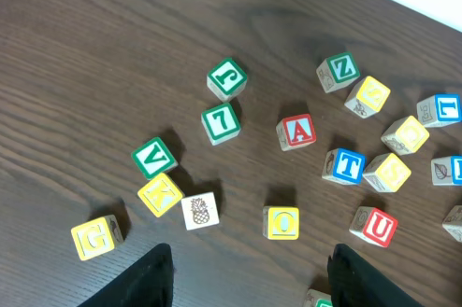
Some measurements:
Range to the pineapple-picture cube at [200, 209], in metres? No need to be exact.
It's 0.28 m away.
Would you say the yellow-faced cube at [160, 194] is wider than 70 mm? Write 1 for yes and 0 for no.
0
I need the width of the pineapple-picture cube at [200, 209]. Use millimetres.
About 30 mm.
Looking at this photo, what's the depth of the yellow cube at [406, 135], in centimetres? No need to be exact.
It's roughly 32 cm from the lens.
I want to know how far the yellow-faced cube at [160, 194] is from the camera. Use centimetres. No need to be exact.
It's 28 cm away.
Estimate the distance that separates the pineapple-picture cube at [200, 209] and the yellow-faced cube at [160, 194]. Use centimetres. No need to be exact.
Around 4 cm, point to point.
